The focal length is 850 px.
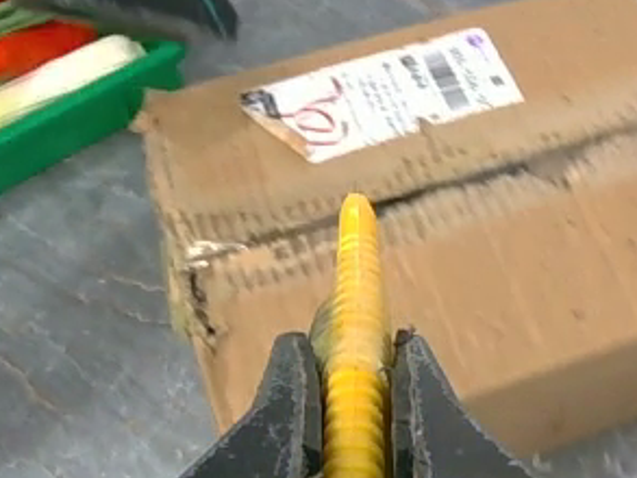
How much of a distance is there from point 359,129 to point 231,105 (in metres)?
0.062

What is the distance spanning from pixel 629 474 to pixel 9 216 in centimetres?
44.3

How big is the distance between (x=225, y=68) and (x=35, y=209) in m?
0.175

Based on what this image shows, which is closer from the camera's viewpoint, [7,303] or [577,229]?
[577,229]

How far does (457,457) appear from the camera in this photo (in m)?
0.091

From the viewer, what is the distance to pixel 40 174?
62.1 cm

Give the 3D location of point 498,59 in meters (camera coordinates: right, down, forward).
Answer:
(0.088, -0.087, 0.412)

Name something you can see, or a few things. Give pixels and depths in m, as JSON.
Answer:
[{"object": "yellow ridged cutter", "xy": [357, 359], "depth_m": 0.124}]

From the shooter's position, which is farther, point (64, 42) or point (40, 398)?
point (64, 42)

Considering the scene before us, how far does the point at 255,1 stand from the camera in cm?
69.1

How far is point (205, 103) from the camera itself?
40.8 centimetres

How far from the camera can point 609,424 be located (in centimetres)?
49.2

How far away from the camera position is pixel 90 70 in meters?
0.585

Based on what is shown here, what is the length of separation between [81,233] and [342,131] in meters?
0.268

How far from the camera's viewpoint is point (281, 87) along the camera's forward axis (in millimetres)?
411

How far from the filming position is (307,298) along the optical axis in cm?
35.5

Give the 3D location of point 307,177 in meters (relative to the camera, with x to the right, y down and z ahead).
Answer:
(-0.004, -0.028, 0.384)

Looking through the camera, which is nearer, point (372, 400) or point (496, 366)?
point (372, 400)
